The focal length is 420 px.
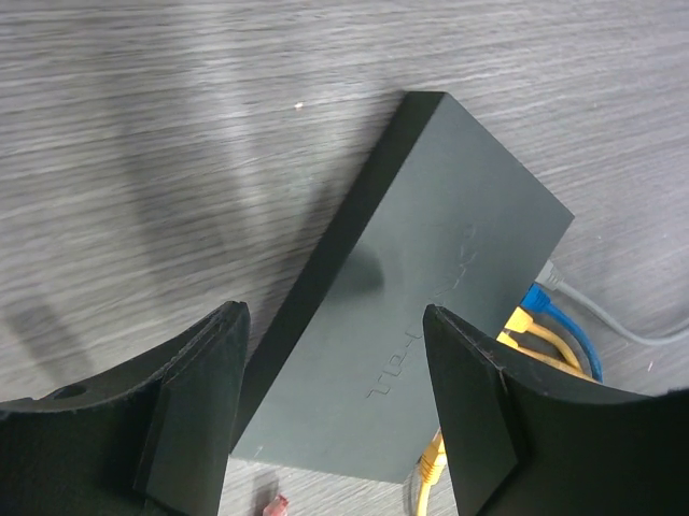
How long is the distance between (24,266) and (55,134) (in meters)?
0.043

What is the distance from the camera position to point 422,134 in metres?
0.148

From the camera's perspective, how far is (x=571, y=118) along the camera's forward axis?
210 millimetres

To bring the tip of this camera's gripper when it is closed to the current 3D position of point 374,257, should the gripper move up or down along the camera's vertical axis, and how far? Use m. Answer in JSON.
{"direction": "up", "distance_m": 0.019}

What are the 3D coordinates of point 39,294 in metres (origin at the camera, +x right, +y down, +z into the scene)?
(-0.100, 0.011, 0.137)

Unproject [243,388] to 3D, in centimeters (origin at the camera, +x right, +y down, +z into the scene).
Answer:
(-4.2, 5.2, 17.2)

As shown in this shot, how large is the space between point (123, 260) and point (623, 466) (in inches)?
5.77

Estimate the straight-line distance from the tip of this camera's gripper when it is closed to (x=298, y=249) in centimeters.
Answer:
3.5

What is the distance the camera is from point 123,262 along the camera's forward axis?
0.473ft

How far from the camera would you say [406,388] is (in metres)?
0.189

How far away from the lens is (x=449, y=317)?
12.5 centimetres

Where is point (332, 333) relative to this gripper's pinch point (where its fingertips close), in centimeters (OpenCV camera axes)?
(-0.2, 1.0, 1.1)

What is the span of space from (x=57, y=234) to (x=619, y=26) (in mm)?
258

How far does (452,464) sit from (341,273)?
7.1 centimetres

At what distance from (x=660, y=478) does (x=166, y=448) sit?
3.00 inches

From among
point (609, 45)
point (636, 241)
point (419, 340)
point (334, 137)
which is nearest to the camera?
point (334, 137)

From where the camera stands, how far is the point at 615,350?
309 mm

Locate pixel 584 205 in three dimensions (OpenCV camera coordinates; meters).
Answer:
(0.135, -0.031, 0.237)

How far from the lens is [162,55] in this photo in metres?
0.128

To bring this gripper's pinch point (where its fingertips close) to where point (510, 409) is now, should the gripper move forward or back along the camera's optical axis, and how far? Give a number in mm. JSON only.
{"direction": "back", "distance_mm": 76}

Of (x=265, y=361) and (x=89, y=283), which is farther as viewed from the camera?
(x=265, y=361)

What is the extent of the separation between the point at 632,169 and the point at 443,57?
0.152m

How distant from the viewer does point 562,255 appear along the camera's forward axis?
0.243 metres

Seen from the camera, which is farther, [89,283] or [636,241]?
[636,241]

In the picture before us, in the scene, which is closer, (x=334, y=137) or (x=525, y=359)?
(x=525, y=359)

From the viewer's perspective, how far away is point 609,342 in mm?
301

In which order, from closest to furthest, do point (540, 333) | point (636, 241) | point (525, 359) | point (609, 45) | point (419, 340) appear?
point (525, 359) → point (419, 340) → point (609, 45) → point (540, 333) → point (636, 241)
